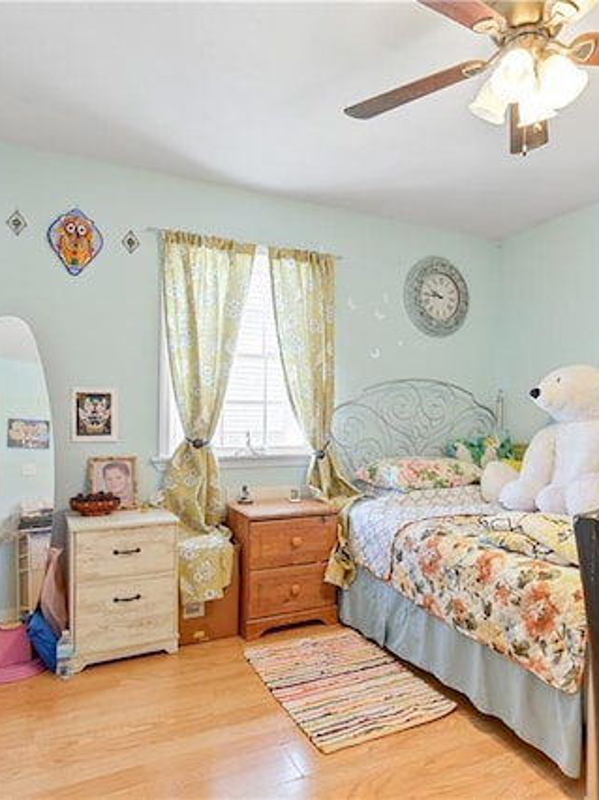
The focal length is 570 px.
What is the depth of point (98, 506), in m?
2.830
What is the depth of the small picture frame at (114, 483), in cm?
303.9
